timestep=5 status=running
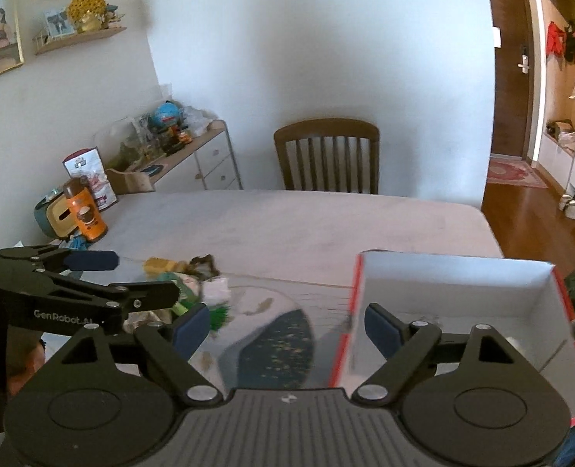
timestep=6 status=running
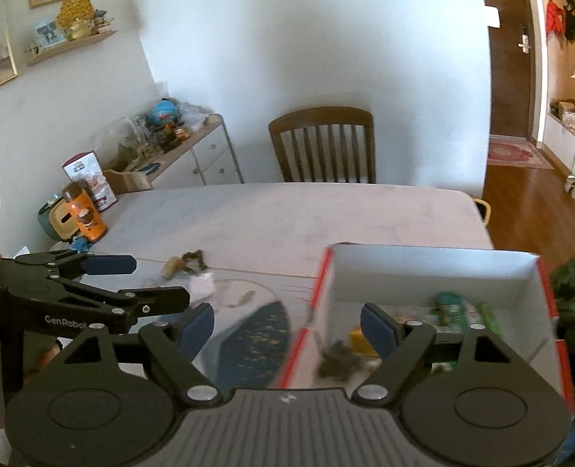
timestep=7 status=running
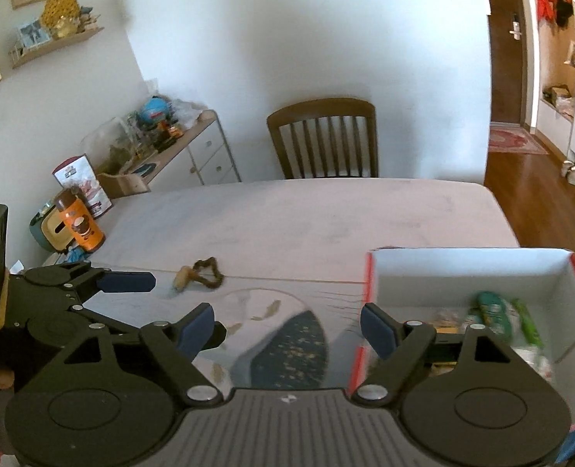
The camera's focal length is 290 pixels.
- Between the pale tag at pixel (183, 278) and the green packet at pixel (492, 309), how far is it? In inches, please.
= 19.4
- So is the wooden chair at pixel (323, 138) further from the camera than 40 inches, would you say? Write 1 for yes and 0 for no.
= 1
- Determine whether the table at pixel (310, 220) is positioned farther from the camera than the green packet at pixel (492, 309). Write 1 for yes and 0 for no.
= 1
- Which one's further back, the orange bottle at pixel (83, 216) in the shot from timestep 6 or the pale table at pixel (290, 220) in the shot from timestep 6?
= orange bottle
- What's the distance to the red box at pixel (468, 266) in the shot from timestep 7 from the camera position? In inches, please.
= 11.7
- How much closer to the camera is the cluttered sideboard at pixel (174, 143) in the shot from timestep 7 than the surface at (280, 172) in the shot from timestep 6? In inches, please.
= 14.0
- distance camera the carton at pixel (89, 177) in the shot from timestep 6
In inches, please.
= 33.2
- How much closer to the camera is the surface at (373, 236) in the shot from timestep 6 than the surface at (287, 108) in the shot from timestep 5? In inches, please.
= 29.3
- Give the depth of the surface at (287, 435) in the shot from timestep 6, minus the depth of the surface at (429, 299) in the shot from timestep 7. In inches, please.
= -11.9
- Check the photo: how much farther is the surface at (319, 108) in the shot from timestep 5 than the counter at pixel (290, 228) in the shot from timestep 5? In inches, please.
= 24.0
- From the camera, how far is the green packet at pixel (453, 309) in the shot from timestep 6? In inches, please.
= 12.2
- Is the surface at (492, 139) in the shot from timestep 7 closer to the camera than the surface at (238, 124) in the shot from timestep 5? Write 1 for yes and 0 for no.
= 0
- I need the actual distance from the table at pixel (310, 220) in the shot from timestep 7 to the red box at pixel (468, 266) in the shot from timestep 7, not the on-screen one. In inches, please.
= 12.7
